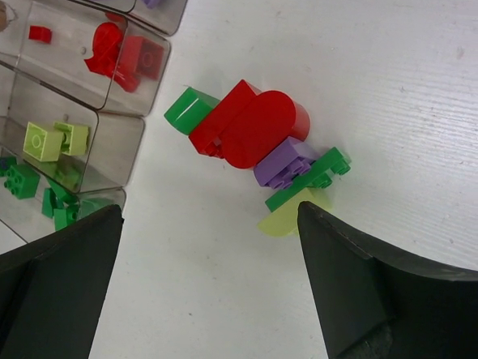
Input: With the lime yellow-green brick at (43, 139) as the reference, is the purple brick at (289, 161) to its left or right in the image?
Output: right
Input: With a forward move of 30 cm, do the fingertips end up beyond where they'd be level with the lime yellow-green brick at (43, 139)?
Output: Yep
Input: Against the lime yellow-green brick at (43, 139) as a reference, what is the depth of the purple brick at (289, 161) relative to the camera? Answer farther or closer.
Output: closer
